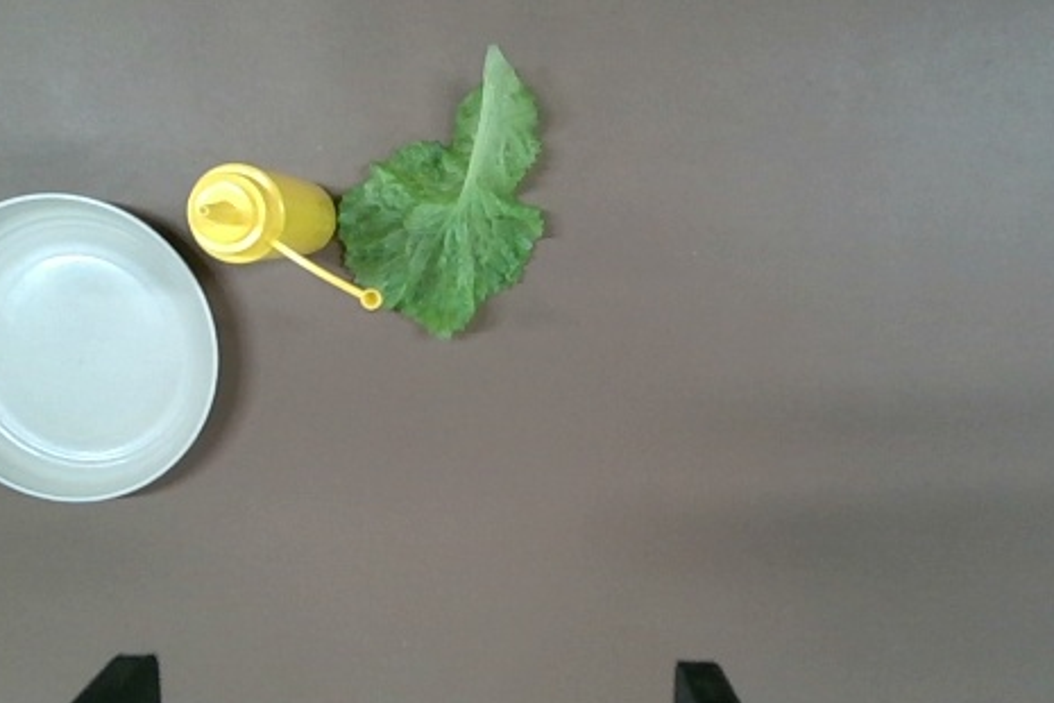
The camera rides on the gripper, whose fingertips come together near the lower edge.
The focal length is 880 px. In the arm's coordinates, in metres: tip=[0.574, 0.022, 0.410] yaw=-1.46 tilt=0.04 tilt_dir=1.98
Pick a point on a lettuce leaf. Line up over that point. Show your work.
Lettuce leaf: at (436, 232)
Where the gripper would land: (488, 371)
Error right in the image ≈ -0.030 m
Error up in the image ≈ 0.091 m
Image right, in the arm's axes = (cos(yaw), sin(yaw)) = (cos(-1.46), sin(-1.46)) = (0.111, -0.994)
Image up, in the arm's axes = (-sin(yaw), cos(yaw)) = (0.994, 0.111)
Move = error right · image right + error up · image up = -0.030 · (0.111, -0.994) + 0.091 · (0.994, 0.111) = (0.087, 0.040) m
New position = tip + move = (0.574, 0.022) + (0.087, 0.040) = (0.661, 0.062) m
Length of the move = √(0.087² + 0.040²) = 0.096 m
Lined up already (within 0.02 m)? 0.096 ≥ 0.02, so no
